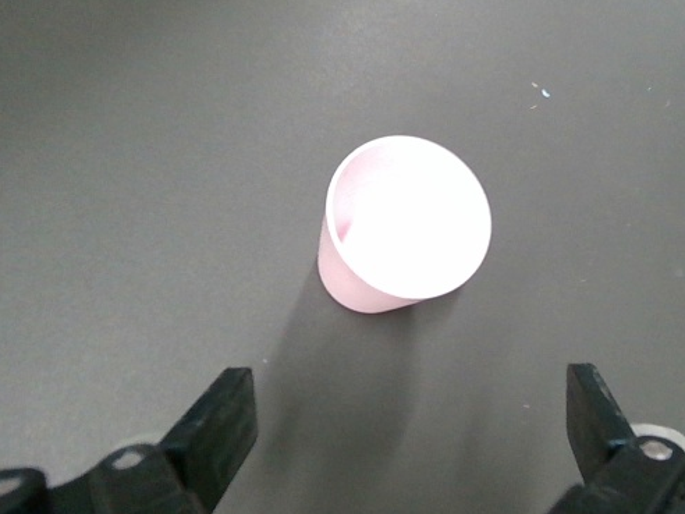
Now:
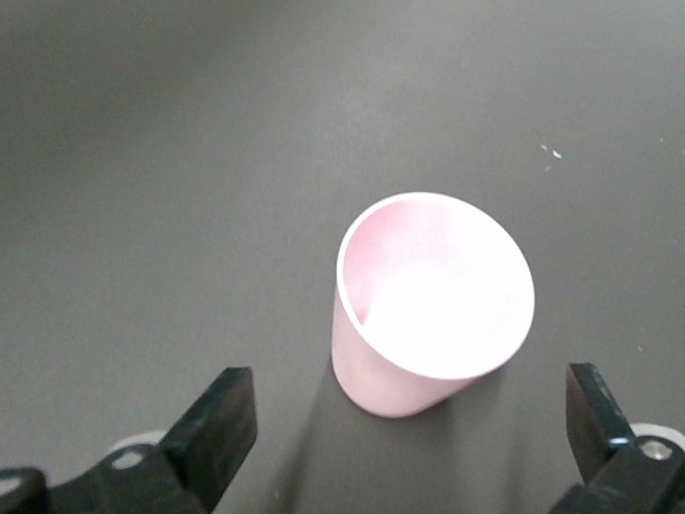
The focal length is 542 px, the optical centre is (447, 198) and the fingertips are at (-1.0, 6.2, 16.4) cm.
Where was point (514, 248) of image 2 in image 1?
[480, 194]
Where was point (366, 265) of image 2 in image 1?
[354, 189]
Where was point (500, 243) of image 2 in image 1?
[469, 189]
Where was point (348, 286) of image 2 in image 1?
[335, 207]
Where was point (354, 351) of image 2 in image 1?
[335, 264]
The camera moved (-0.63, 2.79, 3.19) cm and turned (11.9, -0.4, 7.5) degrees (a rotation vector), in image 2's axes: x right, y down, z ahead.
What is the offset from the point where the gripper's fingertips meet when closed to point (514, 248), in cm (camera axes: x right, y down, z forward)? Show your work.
Match in image 1: (480, 194)
Lens distortion: small
With the camera's turn undone = (480, 194) rotated by (-11.9, 0.4, -7.5) degrees = (491, 303)
Parallax in y = 303 − 248 = 55 px
Pixels from centre = 303 − 198 = 105 px
Depth = (focal length × move down − pixels from centre × move ahead) / parallax = (542 × 2.79 − 105 × 3.19) / 55 = (1512.18 − 334.95) / 55 = 1177.23 / 55 = 21.4 cm
Right of the camera = (x − centre x) × depth / focal length = (514 − 447) × 21.4 / 542 = 2.6 cm
Down from the camera = (y − centre y) × depth / focal length = (248 − 198) × 21.4 / 542 = 2.0 cm
Offset = (right, down, depth) − fingertips = (2.6, 2.0, 21.4) − (-1.0, 6.2, 16.4) = (3.6, -4.2, 5.0) cm
Between the fingers? no
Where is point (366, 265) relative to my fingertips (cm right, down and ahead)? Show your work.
Match in image 1: (354, 189)
Lens distortion: small
With the camera's turn undone = (354, 189) rotated by (-11.9, 0.4, -7.5) degrees = (363, 315)
Parallax in y = 315 − 265 = 50 px
Pixels from centre = 315 − 198 = 117 px
Depth = (focal length × move down − pixels from centre × move ahead) / parallax = (542 × 2.79 − 117 × 3.19) / 50 = (1512.18 − 373.23) / 50 = 1138.95 / 50 = 22.8 cm
Right of the camera = (x − centre x) × depth / focal length = (366 − 447) × 22.8 / 542 = -3.4 cm
Down from the camera = (y − centre y) × depth / focal length = (265 − 198) × 22.8 / 542 = 2.8 cm
Offset = (right, down, depth) − fingertips = (-3.4, 2.8, 22.8) − (-1.0, 6.2, 16.4) = (-2.4, -3.4, 6.4) cm
Between the fingers? no
